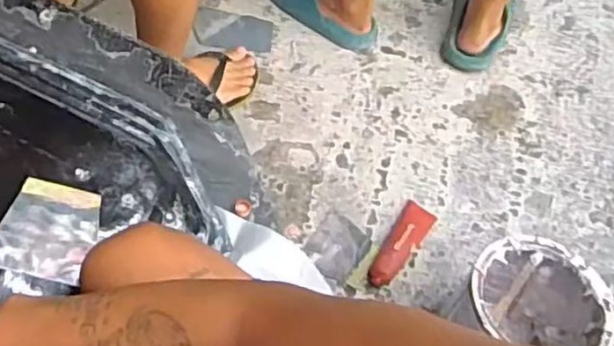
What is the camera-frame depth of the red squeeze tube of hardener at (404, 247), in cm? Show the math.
Opposite edges: (423, 207), (371, 285)
Actual size across the view ≈ 14.3 cm
Size in the image = √((423 − 371)² + (285 − 207)²) = 94 px
Focal length ≈ 660 px
Depth = focal length × actual size ÷ size in the image = 660 × 14.3 ÷ 94 = 100.4 cm
